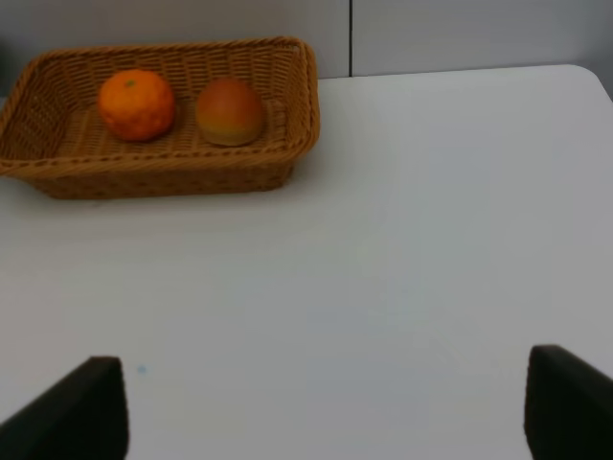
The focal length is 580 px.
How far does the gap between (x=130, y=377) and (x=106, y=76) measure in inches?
13.63

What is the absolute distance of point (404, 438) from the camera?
1.251 ft

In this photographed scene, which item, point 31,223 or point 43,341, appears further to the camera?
point 31,223

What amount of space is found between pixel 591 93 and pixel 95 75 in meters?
0.53

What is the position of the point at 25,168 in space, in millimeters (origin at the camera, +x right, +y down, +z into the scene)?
(-238, -56, 494)

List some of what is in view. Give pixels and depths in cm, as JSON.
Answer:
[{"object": "tan basket", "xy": [308, 96], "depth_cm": 54.1}, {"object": "peach", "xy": [231, 112], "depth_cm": 54.4}]

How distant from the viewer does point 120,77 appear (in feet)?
1.86

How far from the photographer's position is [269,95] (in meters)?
0.63

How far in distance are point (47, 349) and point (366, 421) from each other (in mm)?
247

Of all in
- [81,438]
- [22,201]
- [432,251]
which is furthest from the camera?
[22,201]

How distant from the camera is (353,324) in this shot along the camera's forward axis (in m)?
0.44

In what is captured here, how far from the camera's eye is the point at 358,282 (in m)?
0.47

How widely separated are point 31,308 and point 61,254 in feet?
0.19

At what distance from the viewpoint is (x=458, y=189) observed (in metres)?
0.54

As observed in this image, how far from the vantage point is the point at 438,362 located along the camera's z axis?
1.368 ft

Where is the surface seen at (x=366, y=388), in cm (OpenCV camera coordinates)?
(4.3, 10.8, 40.7)

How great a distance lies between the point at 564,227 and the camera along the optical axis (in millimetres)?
497

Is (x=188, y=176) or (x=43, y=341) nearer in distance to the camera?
(x=43, y=341)
